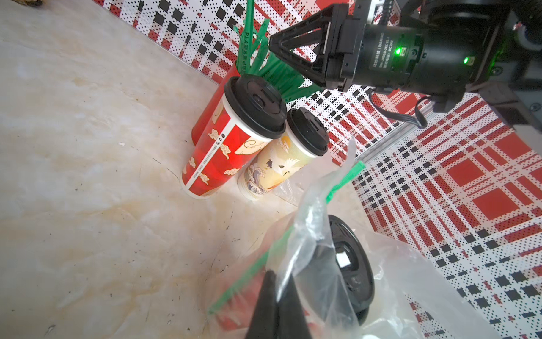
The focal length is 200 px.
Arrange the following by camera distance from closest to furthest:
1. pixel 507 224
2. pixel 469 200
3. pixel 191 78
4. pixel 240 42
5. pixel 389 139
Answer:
pixel 240 42 < pixel 191 78 < pixel 507 224 < pixel 469 200 < pixel 389 139

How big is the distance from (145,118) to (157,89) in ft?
0.294

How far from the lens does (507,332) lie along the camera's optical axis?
476 mm

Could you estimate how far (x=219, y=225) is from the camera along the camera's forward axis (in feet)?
1.048

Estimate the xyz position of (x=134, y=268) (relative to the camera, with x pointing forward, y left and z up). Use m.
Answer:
(0.221, 0.147, -0.100)

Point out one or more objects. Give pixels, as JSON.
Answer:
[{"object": "clear plastic carrier bag", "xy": [315, 215]}]

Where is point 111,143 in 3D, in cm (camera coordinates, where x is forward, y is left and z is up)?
(28.1, 21.8, 3.3)

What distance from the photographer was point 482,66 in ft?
0.571

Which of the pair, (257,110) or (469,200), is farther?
(469,200)

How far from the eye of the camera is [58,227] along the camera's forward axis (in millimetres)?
200

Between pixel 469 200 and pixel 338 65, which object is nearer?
pixel 338 65

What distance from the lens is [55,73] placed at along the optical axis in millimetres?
284

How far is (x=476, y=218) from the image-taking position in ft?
1.912

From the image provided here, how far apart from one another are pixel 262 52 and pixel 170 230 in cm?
25.3

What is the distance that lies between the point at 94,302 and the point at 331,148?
842 mm

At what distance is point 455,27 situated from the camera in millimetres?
182

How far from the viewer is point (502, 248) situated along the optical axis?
52.4 centimetres

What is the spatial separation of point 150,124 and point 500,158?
0.927 metres
